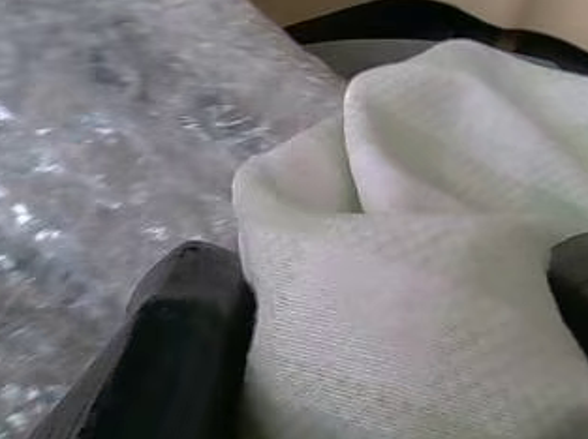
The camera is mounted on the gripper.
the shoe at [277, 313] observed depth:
Not found.
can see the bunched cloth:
True.
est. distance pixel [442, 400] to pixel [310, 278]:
18 millimetres.
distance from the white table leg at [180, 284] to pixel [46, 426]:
Not found.
